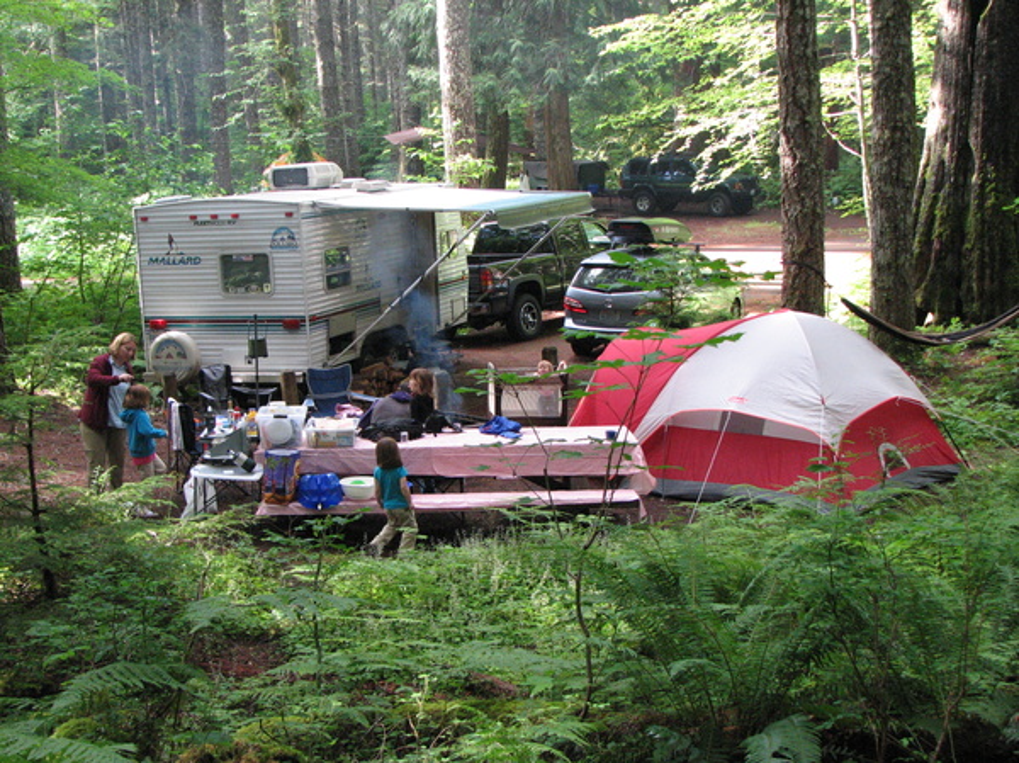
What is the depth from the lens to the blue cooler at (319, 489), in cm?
799.2
